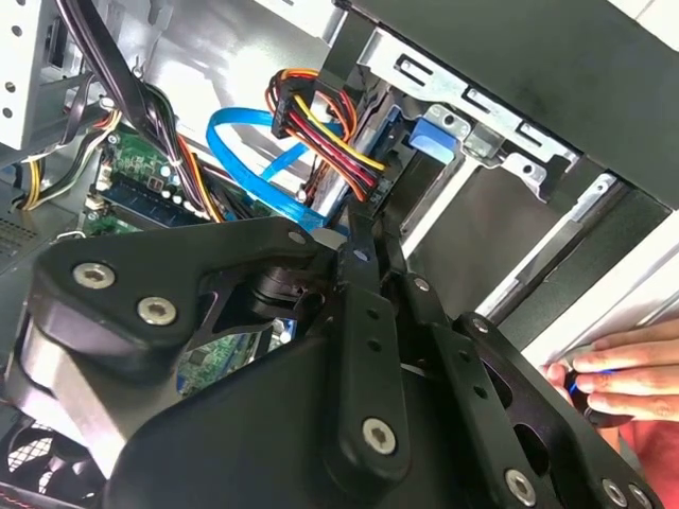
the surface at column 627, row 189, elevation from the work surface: 0.176m
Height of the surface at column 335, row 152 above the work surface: 0.159m
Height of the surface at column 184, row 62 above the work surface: 0.000m
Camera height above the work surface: 0.317m
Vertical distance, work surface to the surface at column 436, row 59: 0.174m
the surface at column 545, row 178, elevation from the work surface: 0.164m
